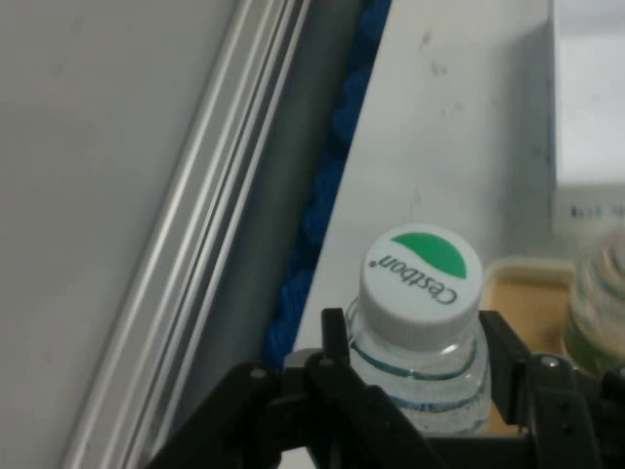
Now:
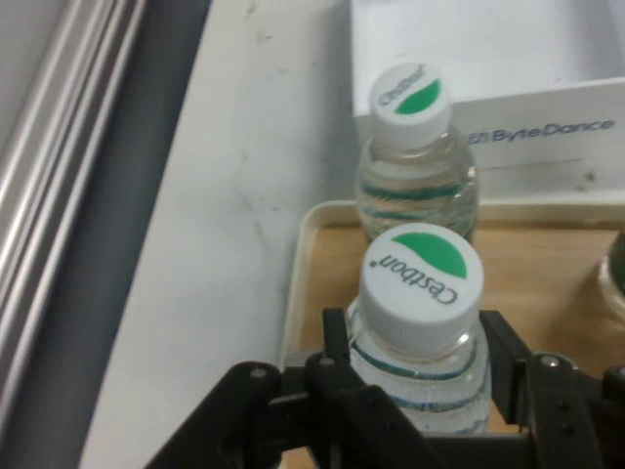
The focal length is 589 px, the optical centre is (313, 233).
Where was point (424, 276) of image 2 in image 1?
moved
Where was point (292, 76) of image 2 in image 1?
[469, 114]
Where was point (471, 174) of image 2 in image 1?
out of view
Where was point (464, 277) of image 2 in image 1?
moved
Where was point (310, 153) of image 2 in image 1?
[487, 201]
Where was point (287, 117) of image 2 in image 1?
[463, 159]
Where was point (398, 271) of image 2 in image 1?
moved
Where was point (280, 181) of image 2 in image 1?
[455, 228]
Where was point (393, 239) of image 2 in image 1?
moved
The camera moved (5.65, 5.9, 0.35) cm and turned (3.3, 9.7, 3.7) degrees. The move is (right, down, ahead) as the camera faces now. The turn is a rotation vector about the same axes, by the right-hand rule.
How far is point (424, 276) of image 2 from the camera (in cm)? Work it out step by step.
Same point in image 1: it moved, so can't triangulate
Depth by eye ≈ 15.5 cm
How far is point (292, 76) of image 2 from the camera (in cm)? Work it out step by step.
Same point in image 1: (469, 114)
Lens distortion: small
With the camera's turn undone = (469, 114) rotated by (-3.3, -9.7, -3.7) degrees = (358, 146)
Disparity in y = 146 - 76 = 70 px
Pixels from centre = 146 - 233 = -87 px
Depth = (focal length · move down - pixels from centre · move ahead) / disparity = (589 · 5.9 - (-87) · 0.35) / 70 = (3475.1 - (-30.45)) / 70 = 3505.55 / 70 = 50.1 cm
